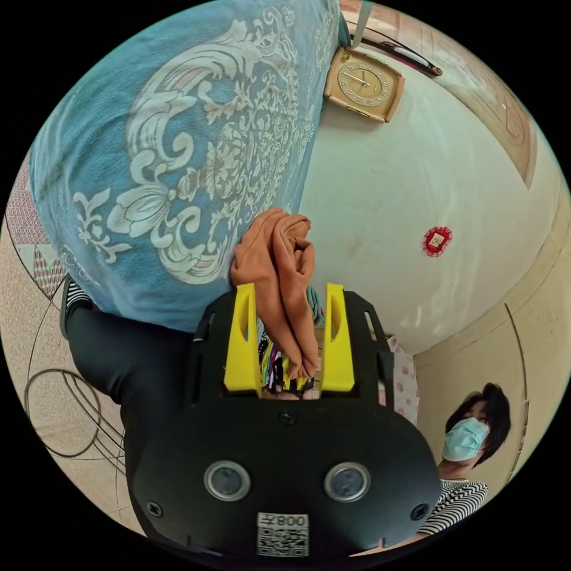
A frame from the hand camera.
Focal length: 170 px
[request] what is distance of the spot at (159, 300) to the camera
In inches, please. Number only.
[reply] 5.5
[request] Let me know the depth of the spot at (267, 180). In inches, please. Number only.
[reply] 11.8
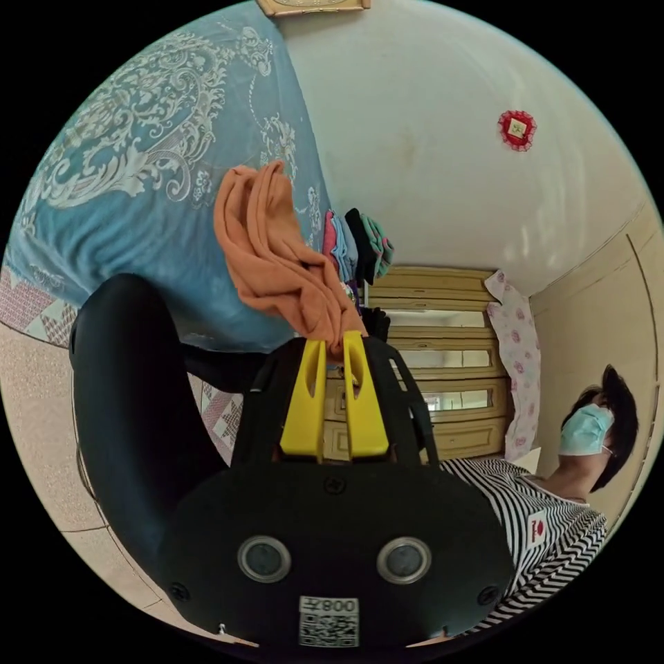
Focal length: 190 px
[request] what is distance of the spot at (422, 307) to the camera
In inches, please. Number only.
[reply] 74.4
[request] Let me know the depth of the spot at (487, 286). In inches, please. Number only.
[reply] 69.3
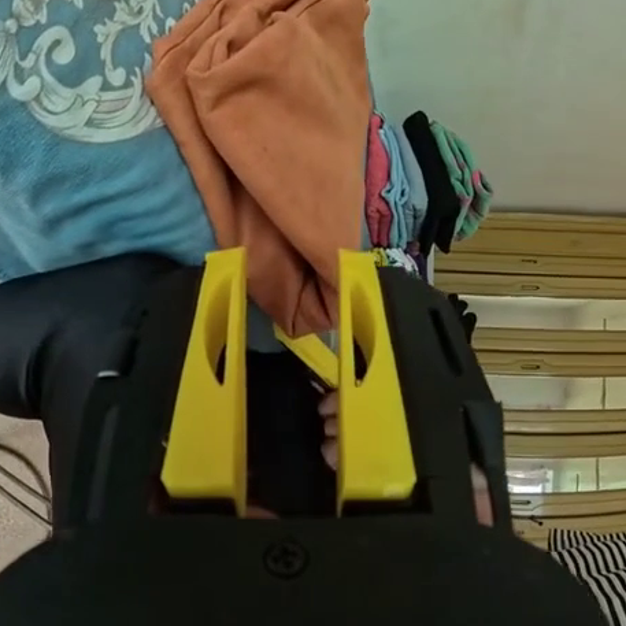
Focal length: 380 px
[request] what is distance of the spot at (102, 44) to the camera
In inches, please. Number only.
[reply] 6.6
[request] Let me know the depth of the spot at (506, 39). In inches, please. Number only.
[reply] 41.8
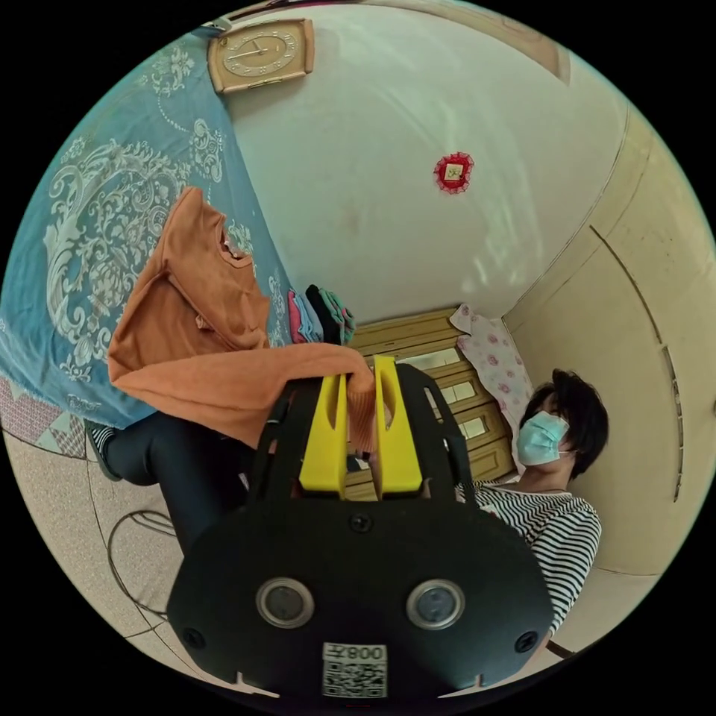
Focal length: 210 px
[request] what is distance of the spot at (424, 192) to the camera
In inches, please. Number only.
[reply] 42.3
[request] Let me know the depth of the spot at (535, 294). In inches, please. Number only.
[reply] 95.1
